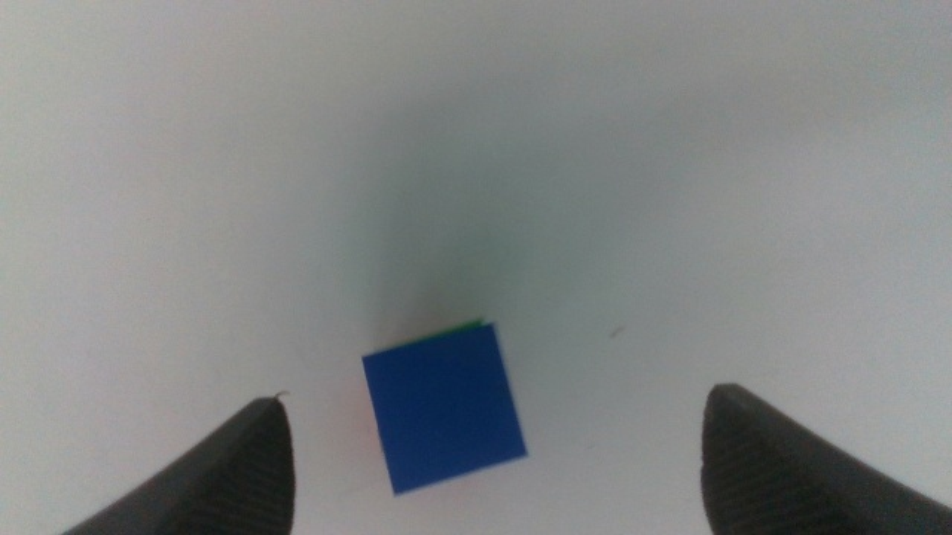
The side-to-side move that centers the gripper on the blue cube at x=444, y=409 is 1.6 centimeters to the left.
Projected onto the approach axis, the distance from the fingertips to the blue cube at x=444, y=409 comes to 10.9 centimeters.
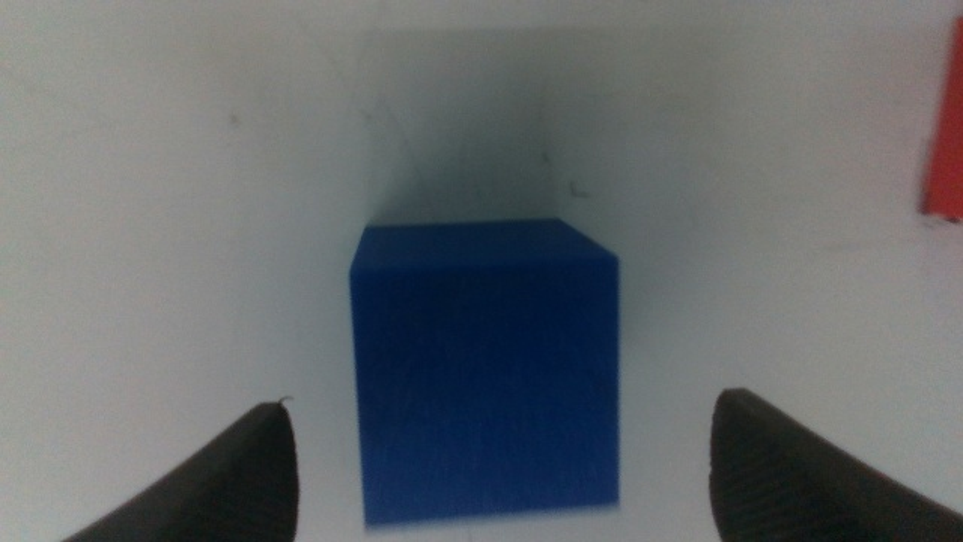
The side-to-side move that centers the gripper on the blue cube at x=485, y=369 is 0.4 centimeters to the left.
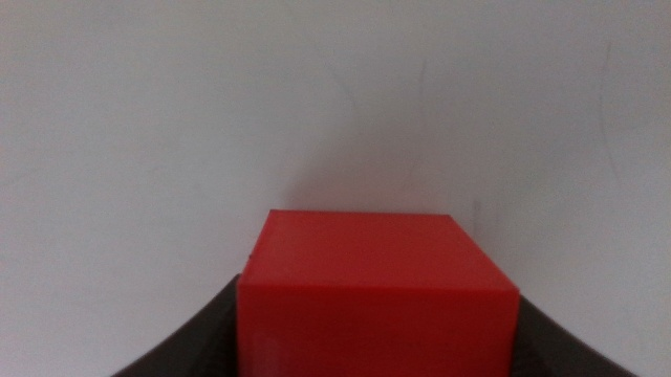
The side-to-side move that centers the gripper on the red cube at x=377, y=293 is 0.2 centimeters to the right.
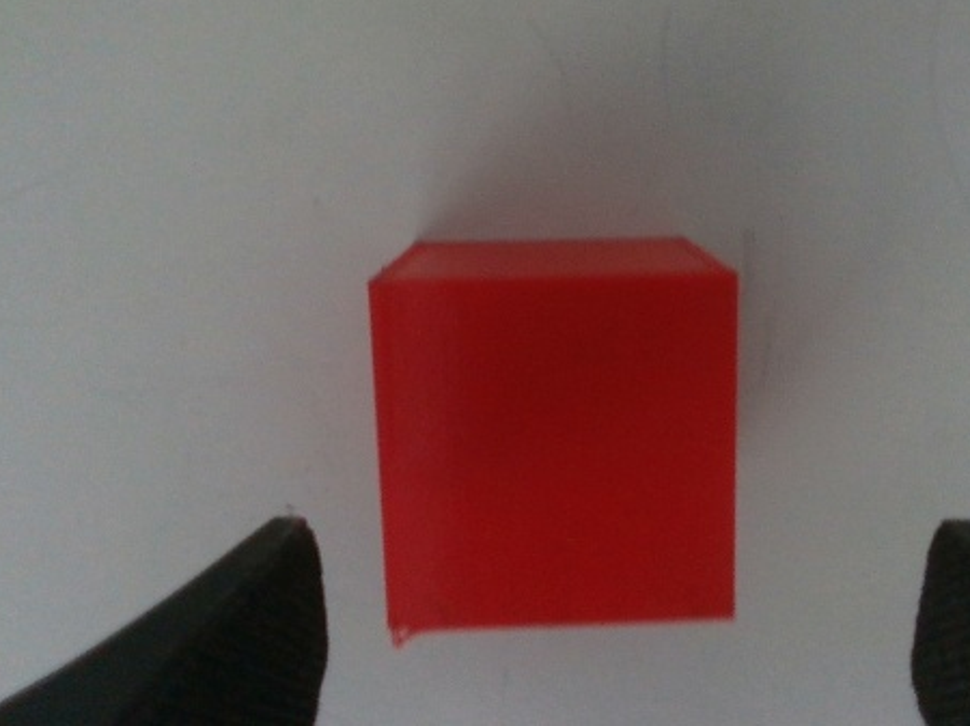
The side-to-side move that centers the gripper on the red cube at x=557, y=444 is 0.7 centimeters to the left.
